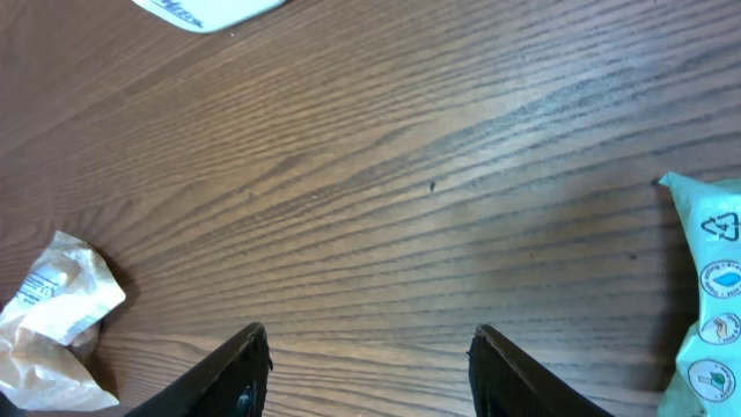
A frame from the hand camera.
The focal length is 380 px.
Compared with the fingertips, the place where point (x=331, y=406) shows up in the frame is lower.
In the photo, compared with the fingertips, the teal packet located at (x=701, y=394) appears lower.
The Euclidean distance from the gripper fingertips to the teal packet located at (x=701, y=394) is 119 mm.
